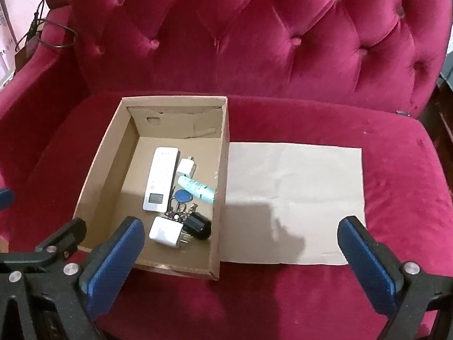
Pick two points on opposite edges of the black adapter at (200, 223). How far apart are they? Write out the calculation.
Real span ≈ 3.8 cm
Edge pixels: (192, 236), (205, 216)
Span in the image = √((205 - 192)² + (236 - 216)²) = 24 px
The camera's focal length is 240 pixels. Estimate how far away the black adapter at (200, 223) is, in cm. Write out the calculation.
Distance = focal length × real span / span in the image = 240 × 3.8 / 24 = 38.0 cm
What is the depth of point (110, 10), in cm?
48.7
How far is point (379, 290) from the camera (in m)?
0.068
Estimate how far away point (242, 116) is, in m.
0.552
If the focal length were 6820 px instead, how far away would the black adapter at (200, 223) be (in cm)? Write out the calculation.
Distance = focal length × real span / span in the image = 6820 × 3.8 / 24 = 1079.8 cm
